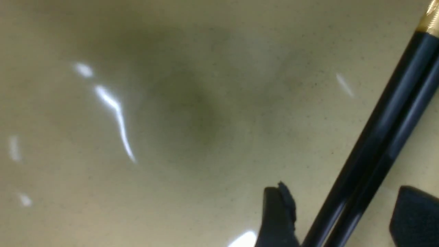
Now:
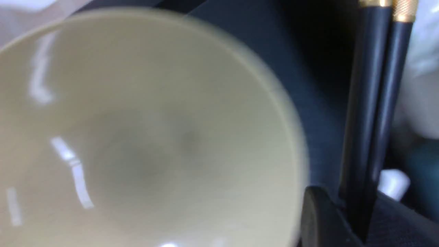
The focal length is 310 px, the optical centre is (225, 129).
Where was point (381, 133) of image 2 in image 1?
on the gripper
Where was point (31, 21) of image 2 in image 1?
out of view
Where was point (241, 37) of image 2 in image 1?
out of view
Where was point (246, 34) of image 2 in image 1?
out of view
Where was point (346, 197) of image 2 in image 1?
on the gripper
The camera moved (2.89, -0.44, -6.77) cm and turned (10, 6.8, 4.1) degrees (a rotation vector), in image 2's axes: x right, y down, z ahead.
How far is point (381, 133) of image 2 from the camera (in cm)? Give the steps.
In image 1: it moves with the camera, so can't triangulate
Depth by eye ~ 9.2 cm
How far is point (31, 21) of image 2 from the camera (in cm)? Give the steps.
In image 1: out of view, so can't triangulate
Depth by eye ~ 22.6 cm
